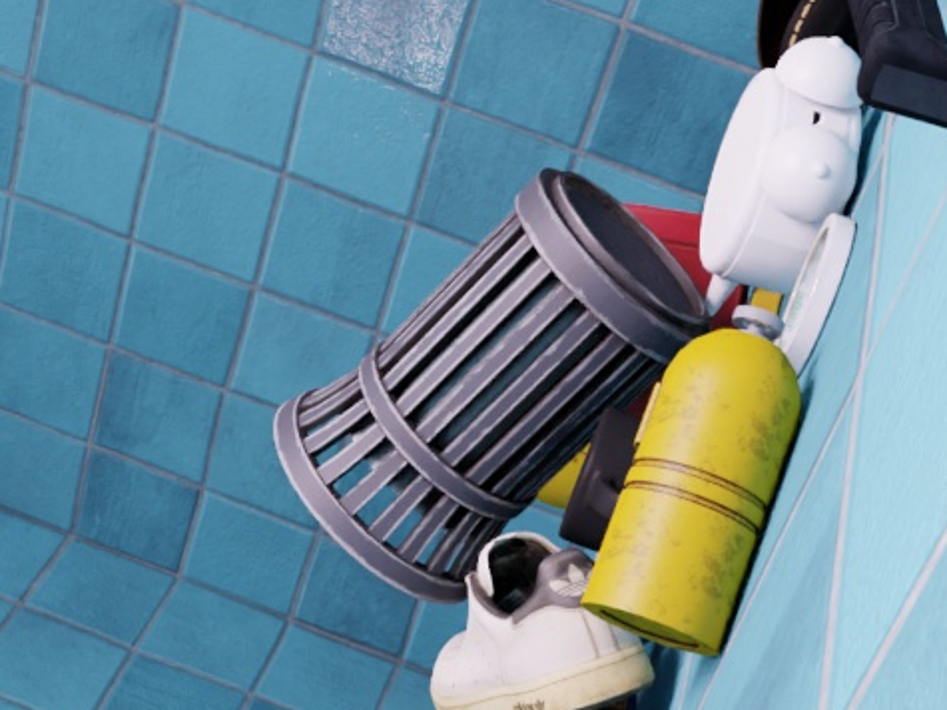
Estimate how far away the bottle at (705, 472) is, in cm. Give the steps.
Edge pixels: (754, 333), (648, 640)
True size ≈ 15.6 cm
Size in pixels = √((754 - 648)² + (640 - 333)²) = 325 px
Focal length ≈ 1830 px
Depth = focal length · true size / size in pixels = 1830 · 15.6 / 325 = 87.8 cm
